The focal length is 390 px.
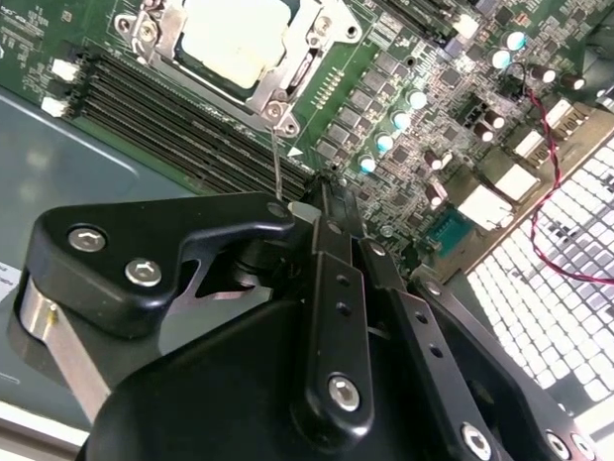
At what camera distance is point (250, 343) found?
0.247 feet

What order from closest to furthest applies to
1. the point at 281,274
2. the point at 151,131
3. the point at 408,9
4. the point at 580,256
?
the point at 281,274, the point at 580,256, the point at 408,9, the point at 151,131

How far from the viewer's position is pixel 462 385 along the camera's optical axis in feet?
0.261

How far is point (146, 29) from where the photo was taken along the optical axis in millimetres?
183

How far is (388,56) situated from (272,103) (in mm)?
61

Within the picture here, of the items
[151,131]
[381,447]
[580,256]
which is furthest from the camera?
[151,131]

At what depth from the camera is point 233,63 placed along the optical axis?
18.7cm

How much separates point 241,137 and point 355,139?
6.2 cm

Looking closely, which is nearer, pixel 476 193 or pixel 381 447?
pixel 381 447

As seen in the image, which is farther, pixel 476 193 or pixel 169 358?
pixel 476 193

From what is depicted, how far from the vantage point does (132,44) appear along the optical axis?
0.187m

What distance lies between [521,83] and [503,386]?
0.148 m

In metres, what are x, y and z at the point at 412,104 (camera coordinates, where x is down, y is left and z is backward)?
(-0.063, -0.053, -0.195)

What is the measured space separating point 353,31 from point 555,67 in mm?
102

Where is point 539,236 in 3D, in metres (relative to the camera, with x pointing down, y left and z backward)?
(0.003, -0.107, -0.181)

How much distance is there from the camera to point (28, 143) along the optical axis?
0.209 meters

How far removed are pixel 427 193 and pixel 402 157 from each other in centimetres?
2.6

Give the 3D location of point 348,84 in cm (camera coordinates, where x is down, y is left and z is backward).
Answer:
(-7.4, -2.1, -19.9)

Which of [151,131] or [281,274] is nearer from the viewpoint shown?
[281,274]

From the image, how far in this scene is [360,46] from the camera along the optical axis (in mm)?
190

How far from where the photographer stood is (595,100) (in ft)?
0.590

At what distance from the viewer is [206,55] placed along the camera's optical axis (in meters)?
0.185

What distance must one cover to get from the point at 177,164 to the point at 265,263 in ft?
0.438
